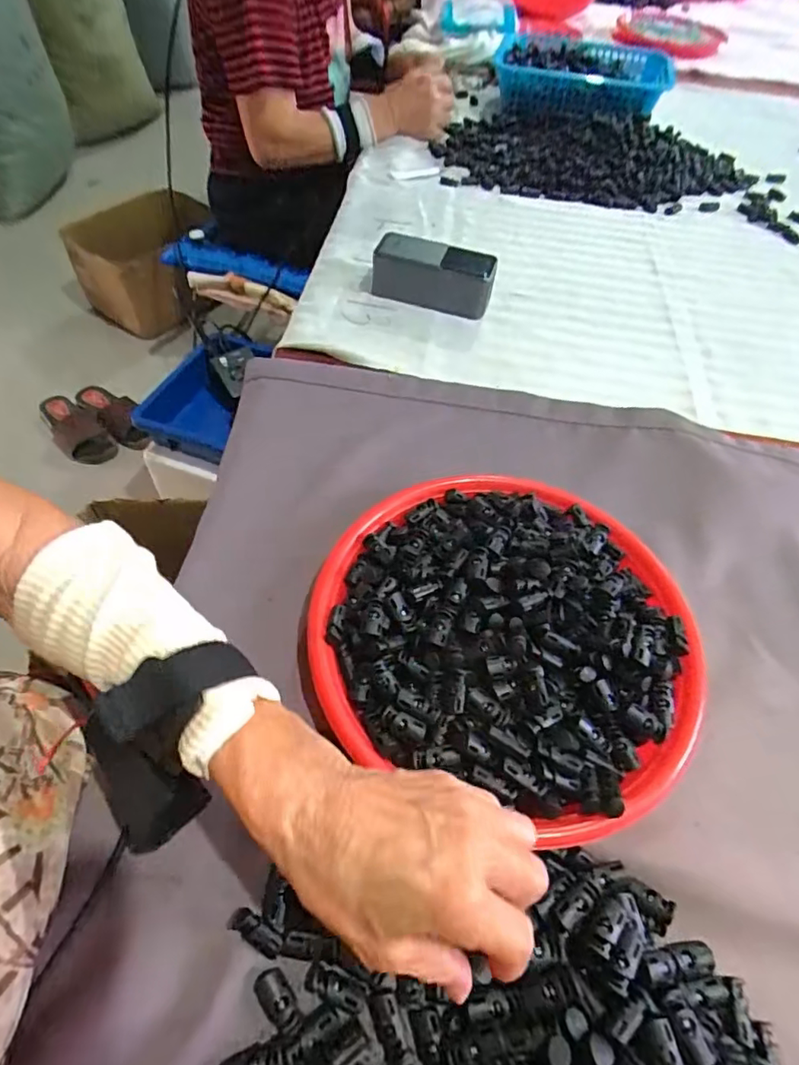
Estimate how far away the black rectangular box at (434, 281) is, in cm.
61.0
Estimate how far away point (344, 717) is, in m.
0.36
